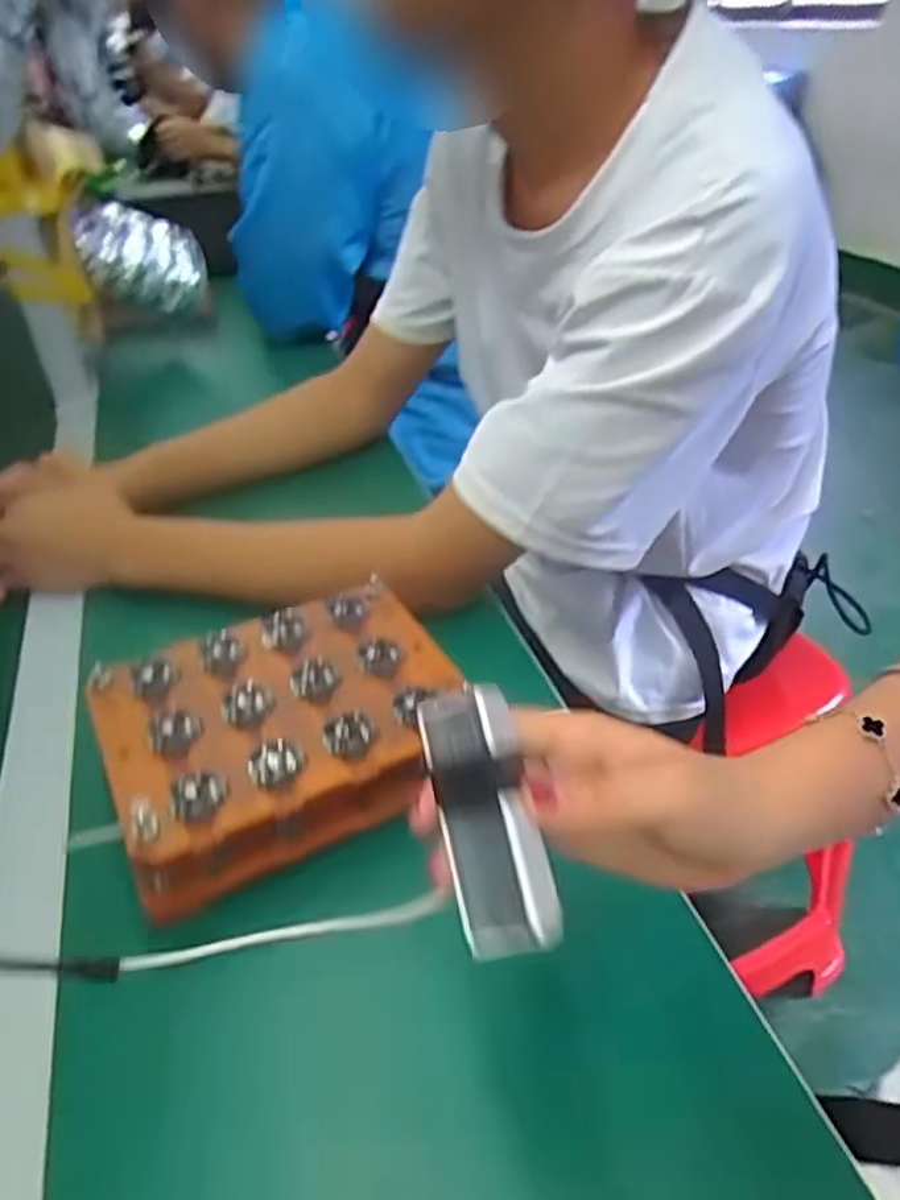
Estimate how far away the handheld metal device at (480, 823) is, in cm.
27.2
